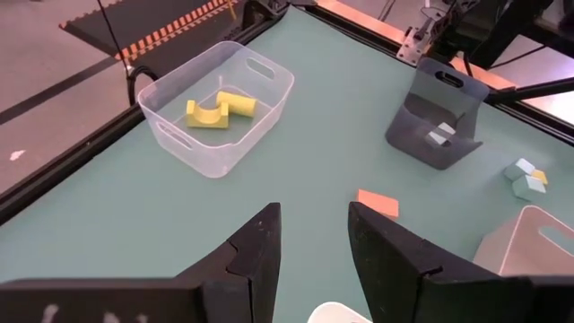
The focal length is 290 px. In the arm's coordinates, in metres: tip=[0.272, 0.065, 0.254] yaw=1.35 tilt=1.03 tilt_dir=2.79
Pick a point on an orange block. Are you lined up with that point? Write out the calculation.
Orange block: pixel (378, 202)
Where the gripper would land if lowered vertically: below the picture
Gap right in the picture ≈ 0.170 m
Gap up in the picture ≈ 0.163 m
Picture right, in the arm's axes = (cos(yaw), sin(yaw)) = (cos(1.35), sin(1.35)) = (0.219, 0.976)
Picture up, in the arm's axes = (-sin(yaw), cos(yaw)) = (-0.976, 0.219)
Move = gap right · picture right + gap up · picture up = 0.170 · (0.219, 0.976) + 0.163 · (-0.976, 0.219) = (-0.122, 0.202) m
Goal = tip + move = (0.272, 0.065) + (-0.122, 0.202) = (0.150, 0.267) m
Length of the move = √((-0.122)² + 0.202²) = 0.236 m
Lined up (within 0.02 m)? 0.236 ≥ 0.02, so no
